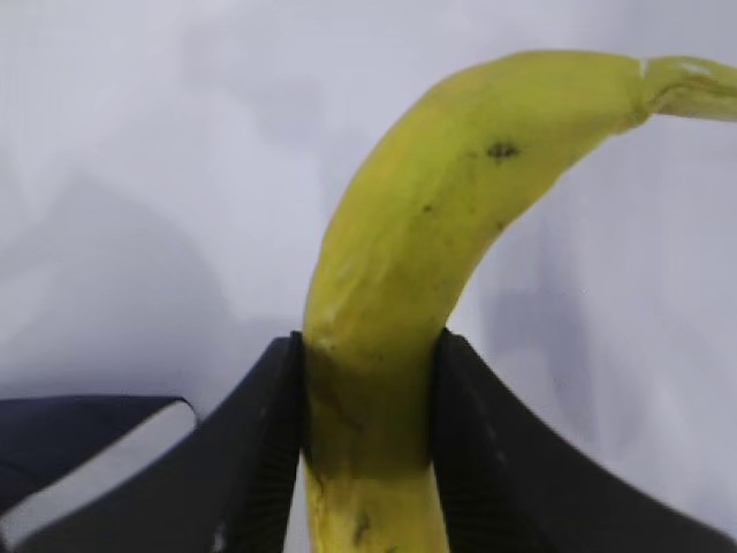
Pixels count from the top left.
Question: Which one is closer up, the spot at 689,376 or the spot at 366,478?
Answer: The spot at 366,478 is in front.

Question: How much greater is the camera distance to the spot at 53,386 than to the spot at 367,395? Roughly is fine.
Answer: The spot at 53,386 is 17cm farther back.

Question: does the banana at pixel 403,265 sit further than 20cm away from the lens
Answer: No.

Question: Is the spot at 131,272 nearer to the camera than the spot at 89,448, or the other way round?
Answer: Pretty sure it's the spot at 89,448.

Question: Quick one: depth of the spot at 181,255? Roughly is fine.
Answer: About 27cm from the camera.

